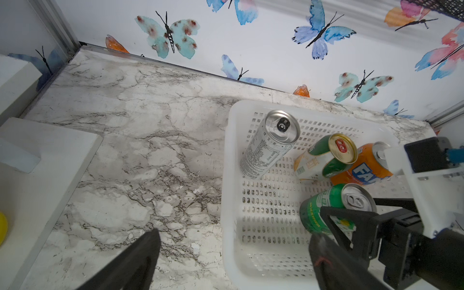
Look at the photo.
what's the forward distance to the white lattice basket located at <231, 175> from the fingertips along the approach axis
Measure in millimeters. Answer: 123 millimeters.
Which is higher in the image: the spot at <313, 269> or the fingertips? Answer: The fingertips.
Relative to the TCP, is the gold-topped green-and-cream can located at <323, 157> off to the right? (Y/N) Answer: Y.
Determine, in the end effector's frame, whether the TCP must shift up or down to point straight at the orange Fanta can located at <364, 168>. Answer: Down.
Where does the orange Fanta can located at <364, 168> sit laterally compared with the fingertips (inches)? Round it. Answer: Right 9 inches.
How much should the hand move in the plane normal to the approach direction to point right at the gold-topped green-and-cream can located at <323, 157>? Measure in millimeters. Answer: Right 153 millimeters / down 51 millimeters.
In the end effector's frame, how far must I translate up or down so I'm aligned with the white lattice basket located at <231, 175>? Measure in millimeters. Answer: Down 46 millimeters.
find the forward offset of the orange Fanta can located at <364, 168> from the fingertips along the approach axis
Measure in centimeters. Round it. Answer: 18 centimeters.
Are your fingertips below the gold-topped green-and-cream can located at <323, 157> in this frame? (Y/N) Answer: Y.
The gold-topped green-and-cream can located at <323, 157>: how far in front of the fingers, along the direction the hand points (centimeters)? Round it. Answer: 18 centimeters.
